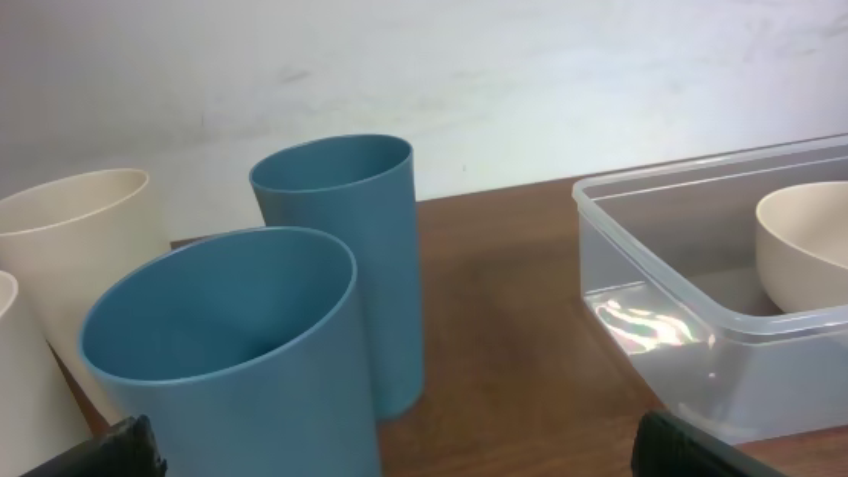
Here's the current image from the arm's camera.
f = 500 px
Question: In the picture, is moving to the container at (676, 279) from the centre a move away from or towards the right edge?
a. away from b. towards
Answer: b

Question: Is the blue cup at (242, 387) in the direction the gripper goes when it moves right in the camera image?
a. no b. yes
Answer: a

